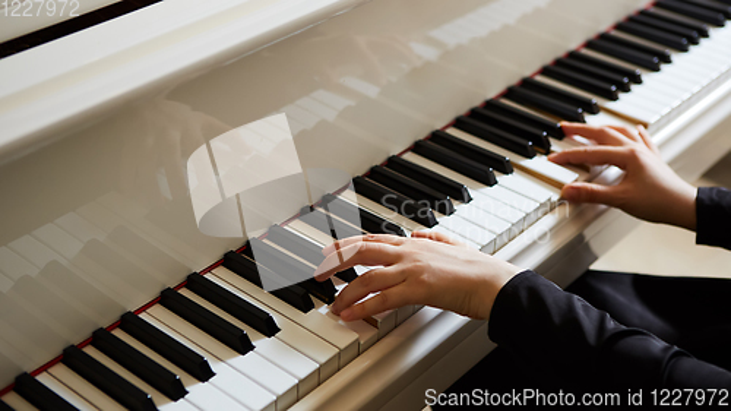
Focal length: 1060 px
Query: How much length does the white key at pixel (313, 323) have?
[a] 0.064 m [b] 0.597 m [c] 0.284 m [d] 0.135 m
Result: [d] 0.135 m
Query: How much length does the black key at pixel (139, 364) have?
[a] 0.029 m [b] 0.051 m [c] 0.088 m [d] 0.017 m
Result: [c] 0.088 m
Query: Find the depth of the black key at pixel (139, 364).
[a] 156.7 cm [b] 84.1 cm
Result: [b] 84.1 cm
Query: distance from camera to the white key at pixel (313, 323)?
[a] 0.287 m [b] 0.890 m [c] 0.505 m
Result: [b] 0.890 m
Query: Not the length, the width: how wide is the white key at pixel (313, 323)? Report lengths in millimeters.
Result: 24 mm
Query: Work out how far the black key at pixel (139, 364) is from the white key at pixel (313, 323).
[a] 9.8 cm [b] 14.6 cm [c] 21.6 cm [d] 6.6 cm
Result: [b] 14.6 cm
